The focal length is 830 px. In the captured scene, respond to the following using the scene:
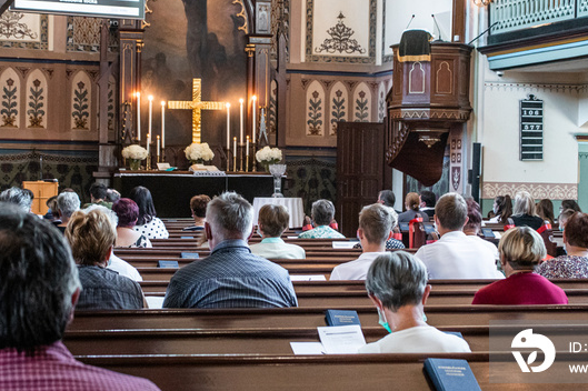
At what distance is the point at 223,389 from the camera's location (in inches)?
87.6

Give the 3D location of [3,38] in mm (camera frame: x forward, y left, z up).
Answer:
(14672, 5092, 2762)

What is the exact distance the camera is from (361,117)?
15822 millimetres

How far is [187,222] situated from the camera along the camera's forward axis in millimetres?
12239

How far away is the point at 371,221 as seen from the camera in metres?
4.73

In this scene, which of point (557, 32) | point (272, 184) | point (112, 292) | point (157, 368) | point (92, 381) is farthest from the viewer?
point (272, 184)

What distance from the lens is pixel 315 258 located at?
594 cm

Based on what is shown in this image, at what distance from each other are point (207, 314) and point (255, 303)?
0.41 meters

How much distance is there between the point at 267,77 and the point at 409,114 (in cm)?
337

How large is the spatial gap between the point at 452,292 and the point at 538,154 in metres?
9.04

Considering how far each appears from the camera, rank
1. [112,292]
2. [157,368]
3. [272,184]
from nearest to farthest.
[157,368] < [112,292] < [272,184]

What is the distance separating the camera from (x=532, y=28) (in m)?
11.7

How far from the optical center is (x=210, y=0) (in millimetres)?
14832

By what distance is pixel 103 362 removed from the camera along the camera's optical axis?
2312 mm

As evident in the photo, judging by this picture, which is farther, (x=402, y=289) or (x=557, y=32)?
(x=557, y=32)

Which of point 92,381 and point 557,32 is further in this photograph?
point 557,32

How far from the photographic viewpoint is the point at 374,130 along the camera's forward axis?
599 inches

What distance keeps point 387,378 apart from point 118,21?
13.0 m

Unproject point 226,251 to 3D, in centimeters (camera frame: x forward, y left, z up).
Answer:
(371, 30, -25)

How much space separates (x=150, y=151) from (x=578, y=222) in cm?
1029

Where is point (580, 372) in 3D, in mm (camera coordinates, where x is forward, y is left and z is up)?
(2481, -863, -533)

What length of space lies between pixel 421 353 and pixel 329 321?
75 cm

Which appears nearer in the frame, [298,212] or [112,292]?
[112,292]
